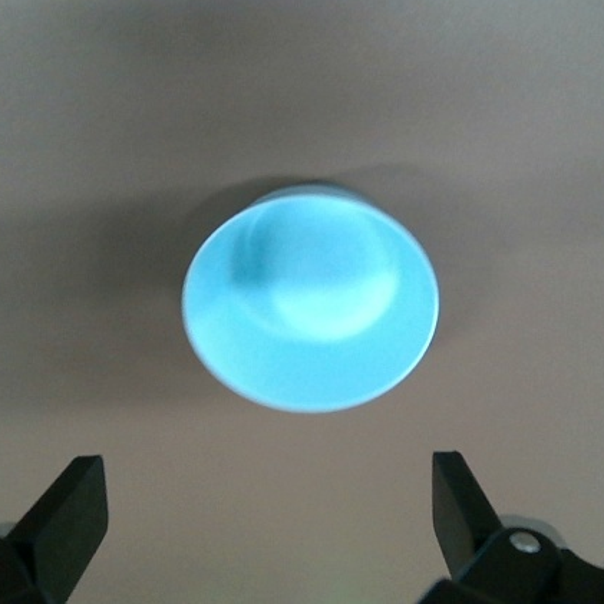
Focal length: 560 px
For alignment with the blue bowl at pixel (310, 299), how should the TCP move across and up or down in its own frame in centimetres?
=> right: 1 centimetre, up: 2 centimetres
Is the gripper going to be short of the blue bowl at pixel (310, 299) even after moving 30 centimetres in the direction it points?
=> no
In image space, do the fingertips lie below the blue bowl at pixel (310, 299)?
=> yes
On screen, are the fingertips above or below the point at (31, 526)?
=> above
